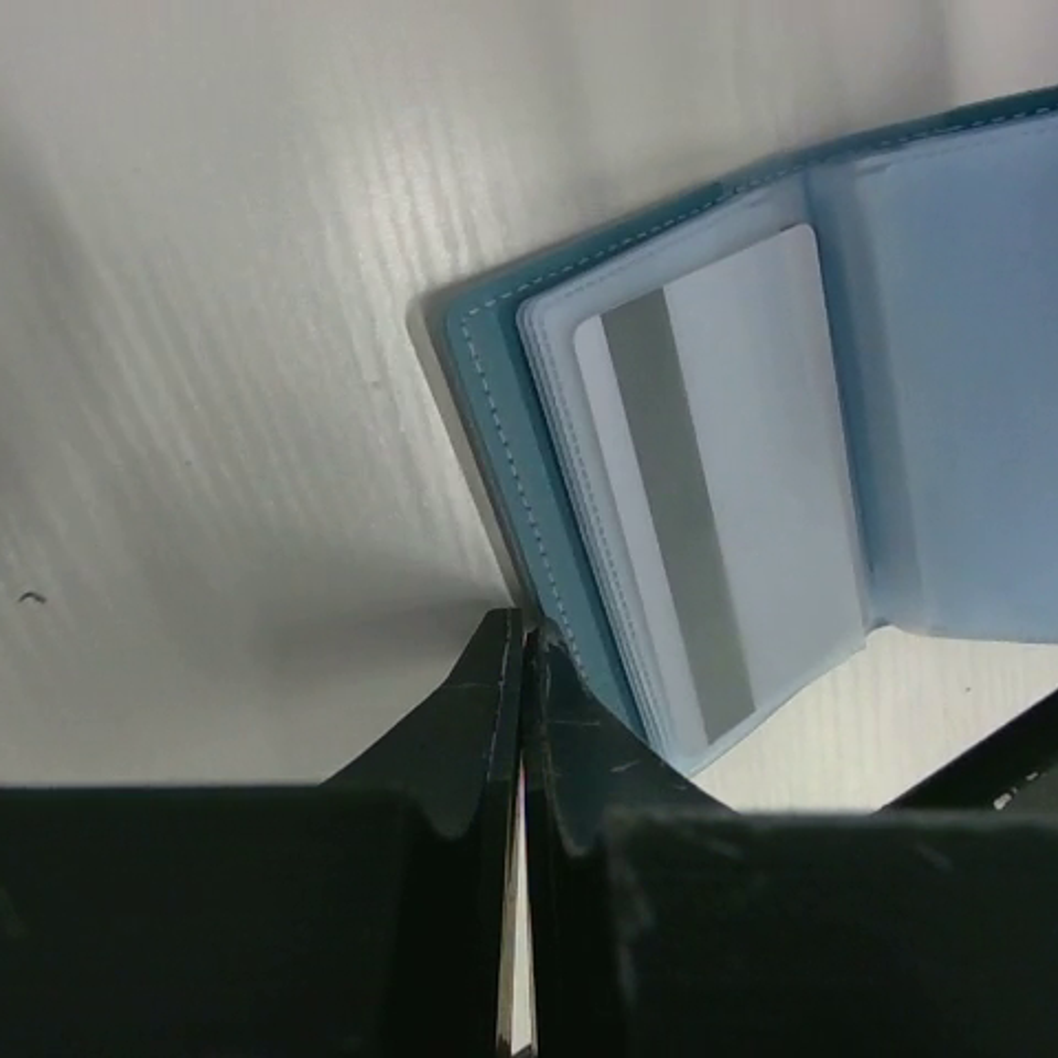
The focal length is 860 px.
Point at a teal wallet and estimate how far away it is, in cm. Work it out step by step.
Location: (882, 380)
Endpoints: (811, 150), (923, 631)
Size in pixels = sqrt((923 - 811)**2 + (631 - 150)**2) = 494 px
True size ~ 9.6 cm
Distance = focal length * true size / size in pixels = 860 * 9.6 / 494 = 16.7 cm
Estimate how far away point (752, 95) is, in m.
0.147
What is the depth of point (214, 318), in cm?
11.8
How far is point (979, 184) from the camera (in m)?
0.130
